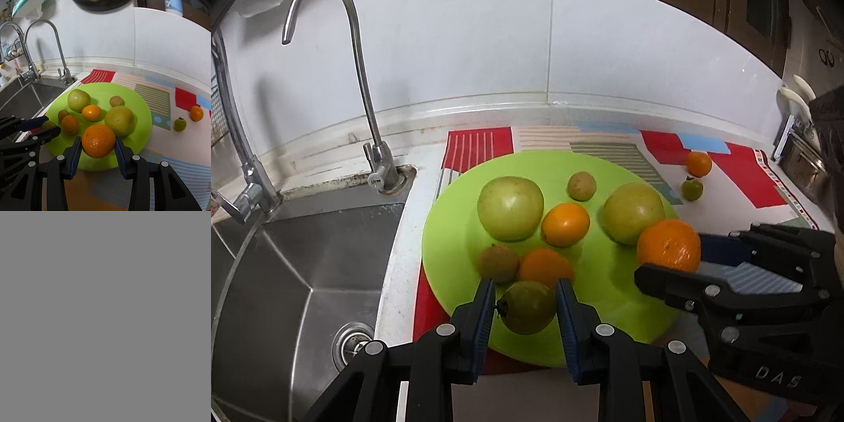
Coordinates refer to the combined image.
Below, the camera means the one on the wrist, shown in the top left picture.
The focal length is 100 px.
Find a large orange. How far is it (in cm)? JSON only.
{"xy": [98, 141], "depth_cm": 9.7}
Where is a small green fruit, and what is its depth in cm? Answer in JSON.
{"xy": [179, 124], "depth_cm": 14.7}
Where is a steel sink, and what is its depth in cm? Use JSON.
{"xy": [20, 99], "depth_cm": 37.4}
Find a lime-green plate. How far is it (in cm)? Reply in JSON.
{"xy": [139, 100], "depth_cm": 20.6}
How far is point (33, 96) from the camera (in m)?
0.371
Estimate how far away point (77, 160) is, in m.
0.086
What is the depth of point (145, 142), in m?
0.138
